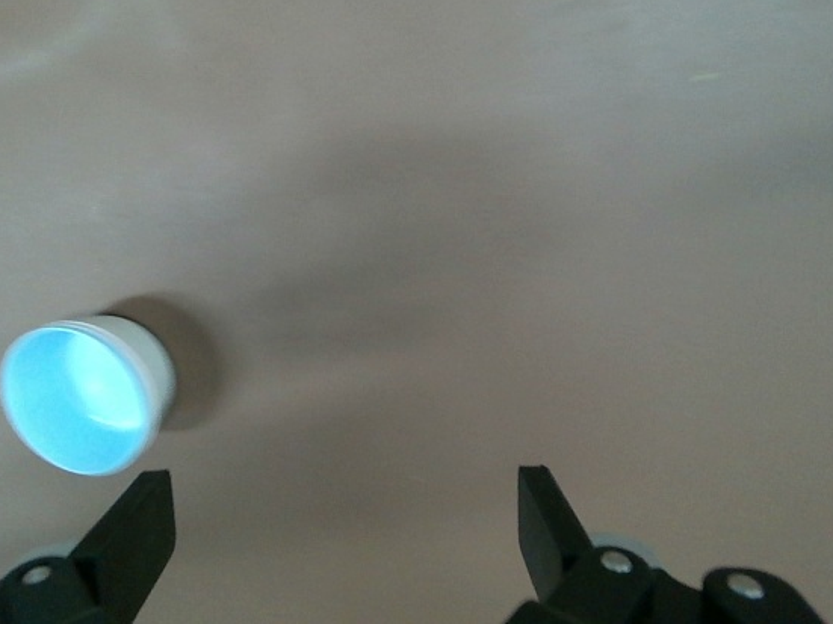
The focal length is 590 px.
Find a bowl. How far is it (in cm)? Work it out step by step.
Location: (77, 401)
Edges: (8, 350), (160, 426)
Span in pixels = sqrt((160 - 8)**2 + (426 - 350)**2) = 170 px
True span ~ 12.4 cm
Distance = focal length * true span / span in pixels = 590 * 12.4 / 170 = 43.0 cm
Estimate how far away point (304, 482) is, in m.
0.48
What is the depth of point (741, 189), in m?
0.36
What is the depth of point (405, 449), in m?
0.45
